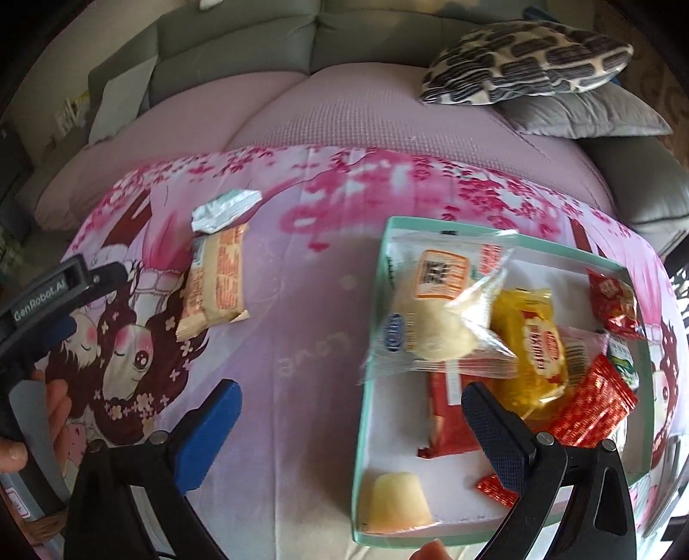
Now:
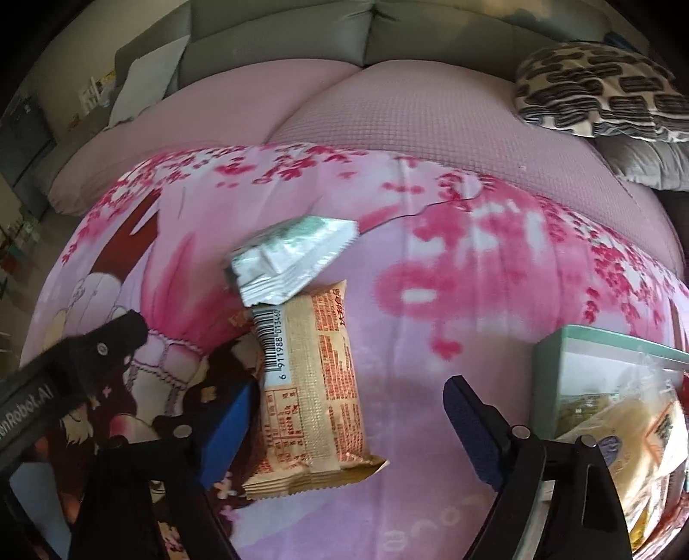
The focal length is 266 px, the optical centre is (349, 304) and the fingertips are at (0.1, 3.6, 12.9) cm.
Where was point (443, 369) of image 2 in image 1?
[314, 257]
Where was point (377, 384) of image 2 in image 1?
[275, 269]
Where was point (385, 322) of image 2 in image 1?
[283, 237]
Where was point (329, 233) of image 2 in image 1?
[244, 196]
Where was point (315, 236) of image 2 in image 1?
[235, 198]
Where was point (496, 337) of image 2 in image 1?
[354, 238]
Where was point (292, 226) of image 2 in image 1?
[223, 194]
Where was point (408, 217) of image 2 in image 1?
[305, 182]
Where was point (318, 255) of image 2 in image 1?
[236, 208]
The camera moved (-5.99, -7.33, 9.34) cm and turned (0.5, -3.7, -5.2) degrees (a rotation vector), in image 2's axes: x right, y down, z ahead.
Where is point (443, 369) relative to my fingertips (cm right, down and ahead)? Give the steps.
Match in image 1: (314, 257)
Lens distortion: small
With the camera's turn undone = (314, 257) rotated by (-0.5, 3.7, 5.2) degrees = (336, 257)
Parallax in y = 257 − 369 = -112 px
Pixels from centre = 257 − 304 = -47 px
Depth = (focal length × move down − pixels from centre × move ahead) ÷ parallax = (266 × (-7.33) − (-47) × 9.34) ÷ (-112) = (-1949.78 − (-438.98)) ÷ (-112) = -1510.8 ÷ (-112) = 13.5 cm
Right of the camera ≈ 5.1 cm
Down from the camera ≈ 3.5 cm
Offset = (right, down, depth) − fingertips = (5.1, 3.5, 13.5) − (0.1, 3.6, 12.9) = (5.0, -0.1, 0.6) cm
Would closing now pinch that exact spot? no
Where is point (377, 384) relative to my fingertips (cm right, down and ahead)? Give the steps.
Match in image 1: (275, 269)
Lens distortion: small
With the camera's turn undone = (275, 269) rotated by (-0.5, 3.7, 5.2) degrees = (297, 266)
Parallax in y = 266 − 384 = -118 px
Pixels from centre = 266 − 304 = -38 px
Depth = (focal length × move down − pixels from centre × move ahead) ÷ parallax = (266 × (-7.33) − (-38) × 9.34) ÷ (-118) = (-1949.78 − (-354.92)) ÷ (-118) = -1594.86 ÷ (-118) = 13.5 cm
Right of the camera ≈ 1.5 cm
Down from the camera ≈ 4.3 cm
Offset = (right, down, depth) − fingertips = (1.5, 4.3, 13.5) − (0.1, 3.6, 12.9) = (1.4, 0.7, 0.6) cm
Would closing now pinch that exact spot? yes
